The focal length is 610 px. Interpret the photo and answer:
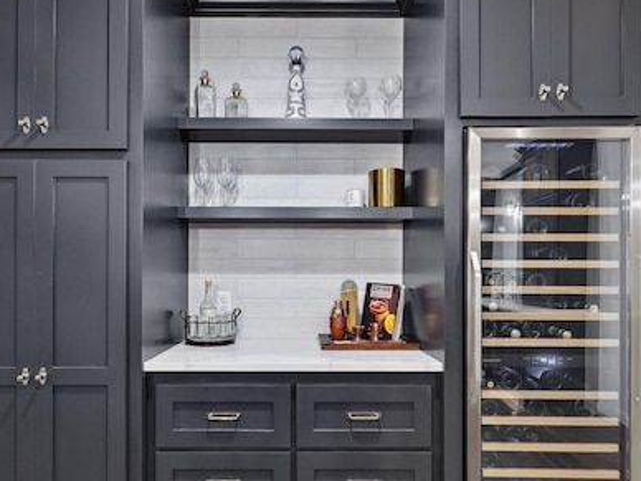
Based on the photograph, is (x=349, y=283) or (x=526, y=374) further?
(x=349, y=283)

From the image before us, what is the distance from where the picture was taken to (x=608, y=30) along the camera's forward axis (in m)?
2.26

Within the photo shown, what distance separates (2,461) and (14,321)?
496 millimetres

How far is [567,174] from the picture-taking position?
223 cm

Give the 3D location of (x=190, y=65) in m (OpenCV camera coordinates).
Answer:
(-0.64, -0.86, 3.05)

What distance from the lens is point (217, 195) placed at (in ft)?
9.48

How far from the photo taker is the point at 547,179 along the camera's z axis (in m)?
2.23

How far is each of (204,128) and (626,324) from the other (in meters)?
1.86

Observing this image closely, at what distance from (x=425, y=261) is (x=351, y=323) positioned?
520mm

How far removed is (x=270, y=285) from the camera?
3.02m

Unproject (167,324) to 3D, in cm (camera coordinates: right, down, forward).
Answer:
(-65, 36, 255)

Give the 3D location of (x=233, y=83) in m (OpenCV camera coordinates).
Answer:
(-0.43, -0.77, 3.05)

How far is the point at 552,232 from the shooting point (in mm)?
2209

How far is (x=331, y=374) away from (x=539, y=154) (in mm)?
1095

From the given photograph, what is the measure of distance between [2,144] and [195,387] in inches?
43.3

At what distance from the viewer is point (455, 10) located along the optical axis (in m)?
2.25

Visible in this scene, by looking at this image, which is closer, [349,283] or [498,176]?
[498,176]

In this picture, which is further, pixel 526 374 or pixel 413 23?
pixel 413 23

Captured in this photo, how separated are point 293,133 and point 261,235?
0.54 m

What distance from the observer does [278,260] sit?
303 centimetres

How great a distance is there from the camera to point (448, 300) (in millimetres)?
2183
